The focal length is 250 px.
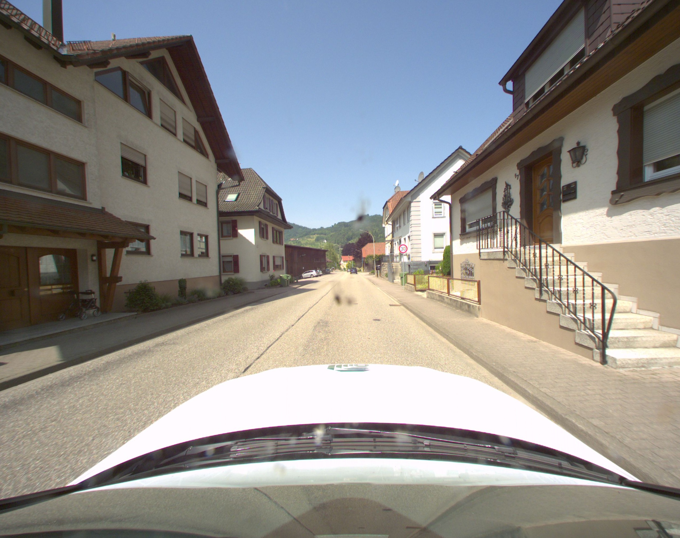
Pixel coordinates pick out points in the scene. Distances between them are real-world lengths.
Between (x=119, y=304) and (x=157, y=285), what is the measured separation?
182 cm

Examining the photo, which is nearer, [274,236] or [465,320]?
[465,320]

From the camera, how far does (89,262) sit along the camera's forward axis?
7823 mm

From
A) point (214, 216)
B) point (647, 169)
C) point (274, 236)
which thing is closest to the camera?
point (647, 169)

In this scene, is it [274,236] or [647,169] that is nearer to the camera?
[647,169]

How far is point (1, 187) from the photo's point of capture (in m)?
5.89

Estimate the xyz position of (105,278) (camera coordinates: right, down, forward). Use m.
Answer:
(-7.55, 0.35, 8.04)

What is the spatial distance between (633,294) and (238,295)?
15.8 metres

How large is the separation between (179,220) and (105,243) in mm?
4558

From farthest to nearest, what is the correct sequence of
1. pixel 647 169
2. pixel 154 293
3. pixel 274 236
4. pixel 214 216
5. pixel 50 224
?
pixel 274 236
pixel 214 216
pixel 154 293
pixel 50 224
pixel 647 169

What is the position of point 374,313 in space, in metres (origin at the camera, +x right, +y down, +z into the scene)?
(1.02, 1.54, 8.67)

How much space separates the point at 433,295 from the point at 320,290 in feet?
29.7

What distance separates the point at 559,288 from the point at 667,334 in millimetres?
1289

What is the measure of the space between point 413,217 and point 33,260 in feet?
64.4

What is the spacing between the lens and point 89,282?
7810 millimetres

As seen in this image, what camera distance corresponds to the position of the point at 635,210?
13.2 feet

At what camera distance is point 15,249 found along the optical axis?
252 inches

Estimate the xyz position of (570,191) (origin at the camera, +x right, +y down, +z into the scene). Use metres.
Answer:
(4.62, -1.52, 5.20)

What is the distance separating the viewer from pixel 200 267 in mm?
13816

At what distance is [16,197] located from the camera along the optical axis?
20.0 feet

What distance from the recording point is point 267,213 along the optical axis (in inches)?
870

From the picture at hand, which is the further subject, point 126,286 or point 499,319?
point 126,286

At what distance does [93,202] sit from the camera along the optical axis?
7959 mm
